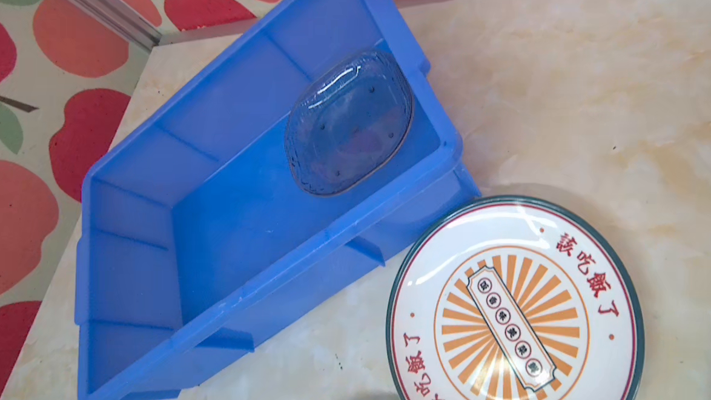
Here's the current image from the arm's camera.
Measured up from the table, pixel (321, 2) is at 8cm.
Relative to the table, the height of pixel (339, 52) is 3cm.
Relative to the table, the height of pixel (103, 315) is 8cm.
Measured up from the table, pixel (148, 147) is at 8cm.
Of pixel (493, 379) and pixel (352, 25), pixel (493, 379) is lower.
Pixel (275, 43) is 8cm above the table.
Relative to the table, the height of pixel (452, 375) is 0cm.
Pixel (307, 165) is 2cm above the table.
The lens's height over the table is 31cm.
